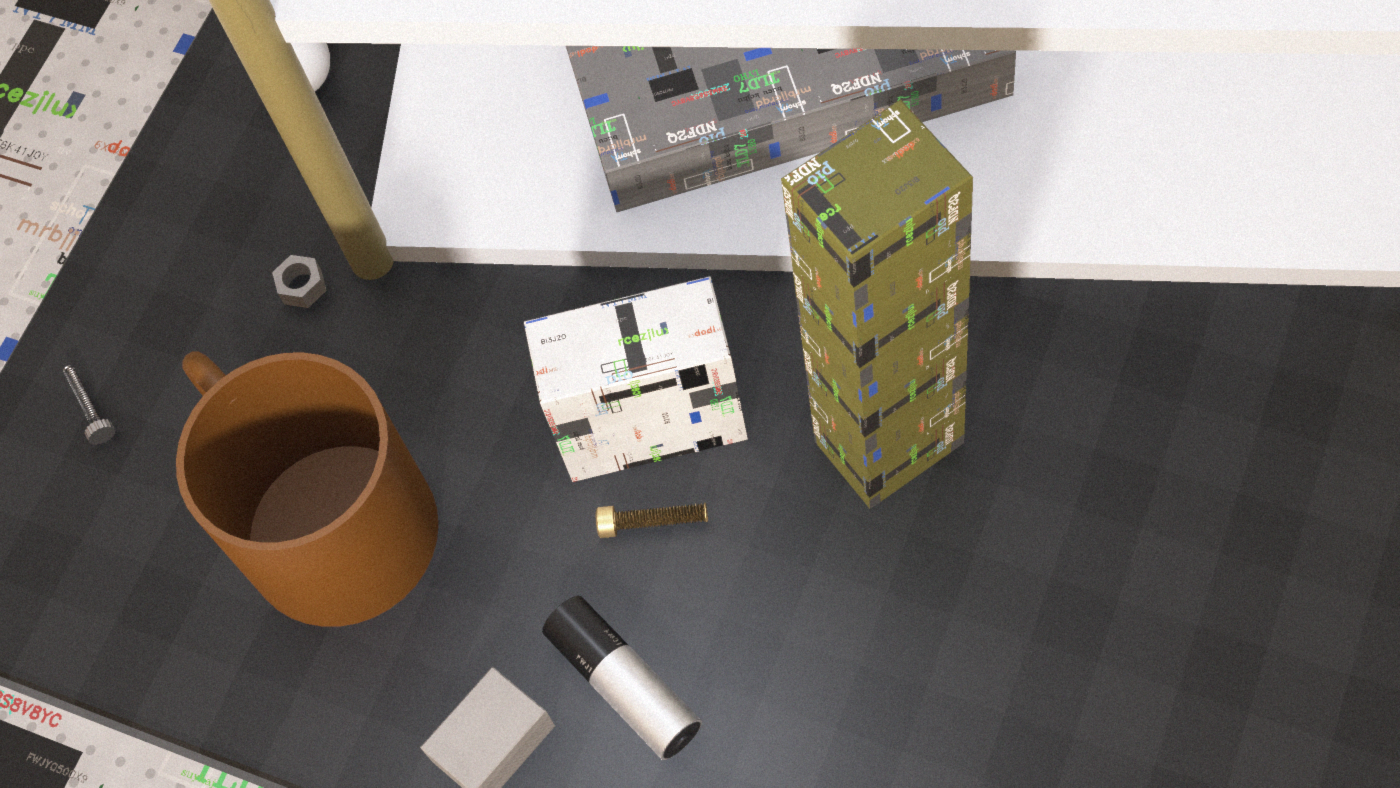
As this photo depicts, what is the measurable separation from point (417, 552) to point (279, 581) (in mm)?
60

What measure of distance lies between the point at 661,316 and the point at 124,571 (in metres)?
0.252

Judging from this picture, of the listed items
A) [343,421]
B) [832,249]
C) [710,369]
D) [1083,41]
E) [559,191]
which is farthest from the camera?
[559,191]

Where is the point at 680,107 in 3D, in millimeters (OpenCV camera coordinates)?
(-8, -120, 838)

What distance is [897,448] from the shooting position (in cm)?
76.8

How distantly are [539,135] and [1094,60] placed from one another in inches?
9.56

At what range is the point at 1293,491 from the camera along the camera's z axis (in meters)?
0.787

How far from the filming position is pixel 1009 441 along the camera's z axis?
2.652 ft

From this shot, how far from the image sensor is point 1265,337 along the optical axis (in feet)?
2.679

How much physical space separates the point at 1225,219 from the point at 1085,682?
0.205 metres

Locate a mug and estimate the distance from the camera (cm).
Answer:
(299, 477), 83.0 cm

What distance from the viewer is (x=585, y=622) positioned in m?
0.772

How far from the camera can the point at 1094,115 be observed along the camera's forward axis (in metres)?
0.855

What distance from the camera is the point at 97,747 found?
57.95 inches

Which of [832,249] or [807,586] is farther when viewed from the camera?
[807,586]

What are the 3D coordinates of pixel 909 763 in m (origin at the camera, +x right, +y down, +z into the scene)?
(0.079, 0.139, 0.756)

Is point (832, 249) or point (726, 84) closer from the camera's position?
point (832, 249)

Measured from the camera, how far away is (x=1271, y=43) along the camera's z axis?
2.227 feet

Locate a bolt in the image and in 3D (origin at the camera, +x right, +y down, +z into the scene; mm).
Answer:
(97, 425), at (-252, 13, 842)
